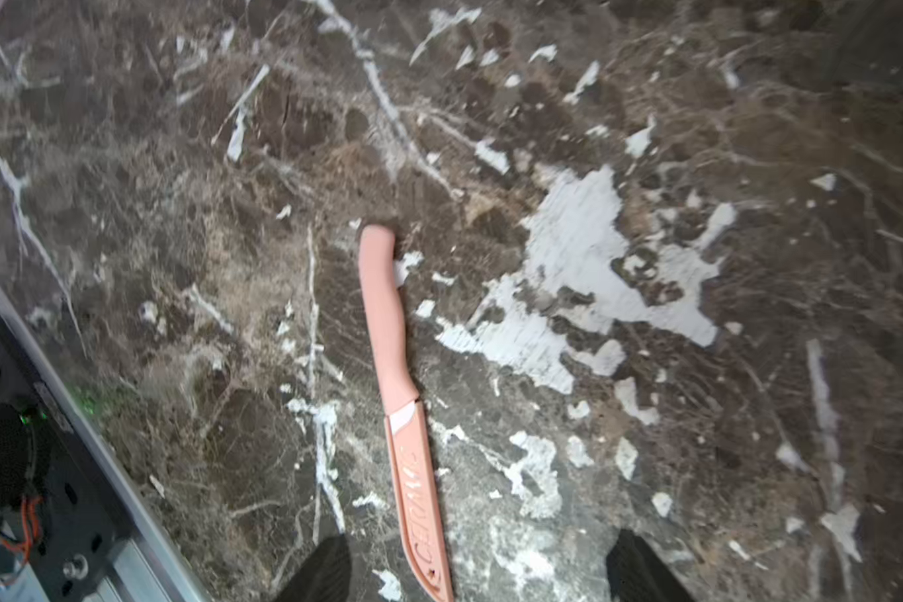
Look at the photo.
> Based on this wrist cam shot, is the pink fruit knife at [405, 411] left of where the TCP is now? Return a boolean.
true
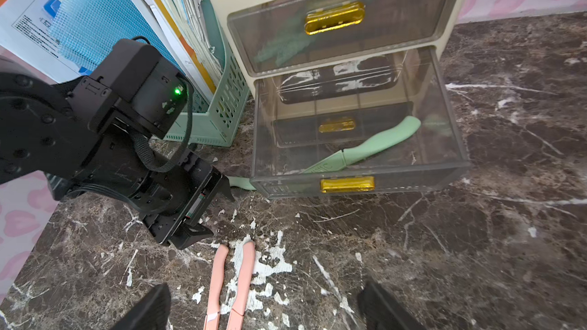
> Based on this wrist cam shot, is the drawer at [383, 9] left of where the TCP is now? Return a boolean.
false
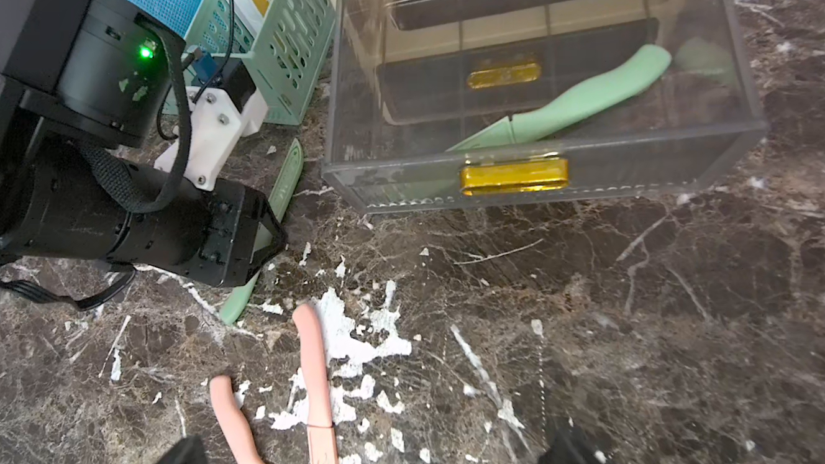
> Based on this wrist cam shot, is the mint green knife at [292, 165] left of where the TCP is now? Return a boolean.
true
